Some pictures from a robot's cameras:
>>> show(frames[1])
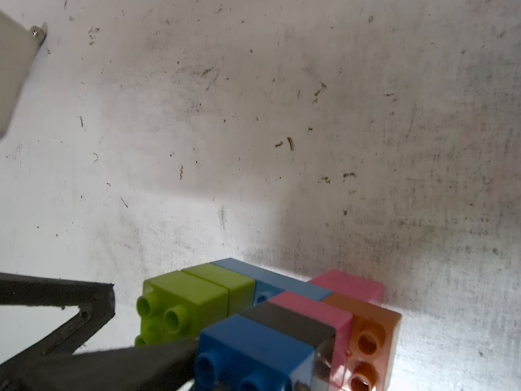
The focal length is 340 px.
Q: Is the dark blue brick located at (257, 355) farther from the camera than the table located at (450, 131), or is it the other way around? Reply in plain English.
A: Farther: the table
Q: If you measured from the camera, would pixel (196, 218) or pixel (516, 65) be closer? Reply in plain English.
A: Pretty sure it's pixel (516, 65).
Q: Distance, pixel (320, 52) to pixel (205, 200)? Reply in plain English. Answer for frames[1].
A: Roughly 12.1 centimetres in a straight line.
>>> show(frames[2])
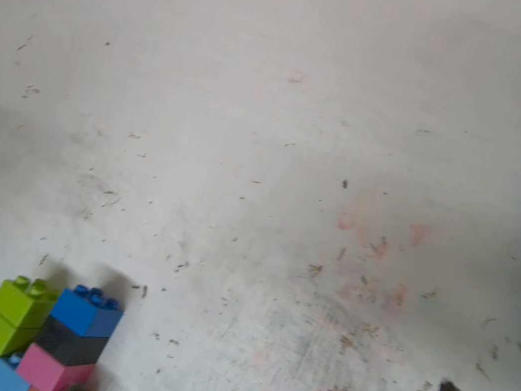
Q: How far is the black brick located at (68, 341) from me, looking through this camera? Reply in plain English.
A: The camera is 21.9 centimetres from the black brick located at (68, 341).
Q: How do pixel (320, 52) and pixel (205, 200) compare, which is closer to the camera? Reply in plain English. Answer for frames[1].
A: The closer one is pixel (320, 52).
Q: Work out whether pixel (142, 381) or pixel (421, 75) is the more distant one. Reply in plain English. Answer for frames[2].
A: Pixel (421, 75), it's more distant.
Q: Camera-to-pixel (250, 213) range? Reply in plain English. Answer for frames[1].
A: I'd estimate 23.1 centimetres.
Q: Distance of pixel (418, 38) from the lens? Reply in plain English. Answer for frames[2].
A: Its depth is about 29.2 centimetres.
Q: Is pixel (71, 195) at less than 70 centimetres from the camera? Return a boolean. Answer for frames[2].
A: true
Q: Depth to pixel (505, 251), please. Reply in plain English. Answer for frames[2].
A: Roughly 21.8 centimetres from the viewpoint.
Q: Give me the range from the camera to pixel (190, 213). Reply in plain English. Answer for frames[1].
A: Estimated at 25.9 centimetres.
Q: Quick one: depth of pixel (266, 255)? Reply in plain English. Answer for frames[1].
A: 22.3 centimetres or so.
